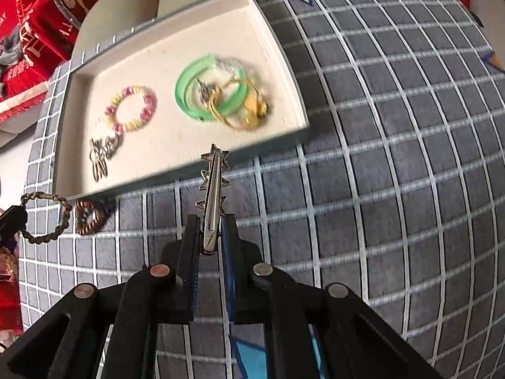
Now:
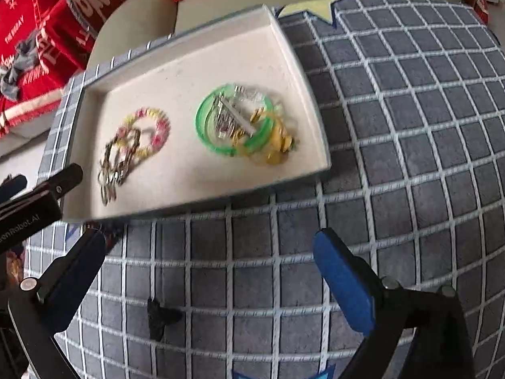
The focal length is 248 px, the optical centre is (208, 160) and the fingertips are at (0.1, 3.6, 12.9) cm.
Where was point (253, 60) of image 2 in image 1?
[232, 36]
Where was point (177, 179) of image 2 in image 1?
[164, 147]
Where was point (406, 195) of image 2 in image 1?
[385, 154]
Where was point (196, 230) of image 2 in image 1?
[185, 196]
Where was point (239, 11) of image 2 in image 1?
out of view
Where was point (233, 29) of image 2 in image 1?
[212, 9]
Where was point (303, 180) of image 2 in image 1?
[283, 142]
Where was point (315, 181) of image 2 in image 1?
[295, 143]
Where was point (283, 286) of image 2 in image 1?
[272, 245]
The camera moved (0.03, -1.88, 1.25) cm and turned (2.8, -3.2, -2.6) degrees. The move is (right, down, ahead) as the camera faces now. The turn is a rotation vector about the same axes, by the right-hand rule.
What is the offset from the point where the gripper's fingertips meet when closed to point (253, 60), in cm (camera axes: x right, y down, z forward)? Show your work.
In image 1: (232, 36)
Lens distortion: too large to triangulate
Depth by eye ~ 25.8 cm
Right of the camera ~ 5.0 cm
Down from the camera ~ -11.3 cm
Offset = (right, down, depth) - fingertips = (5.0, -11.3, 25.8) - (0.1, 3.6, 12.9) = (4.9, -14.9, 12.9) cm
Between the fingers? no
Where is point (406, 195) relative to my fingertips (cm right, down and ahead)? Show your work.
In image 1: (385, 154)
Lens distortion: too large to triangulate
Depth by eye ~ 14.9 cm
Right of the camera ~ 15.8 cm
Down from the camera ~ 2.8 cm
Offset = (right, down, depth) - fingertips = (15.8, 2.8, 14.9) - (0.1, 3.6, 12.9) = (15.7, -0.8, 2.0) cm
Between the fingers? no
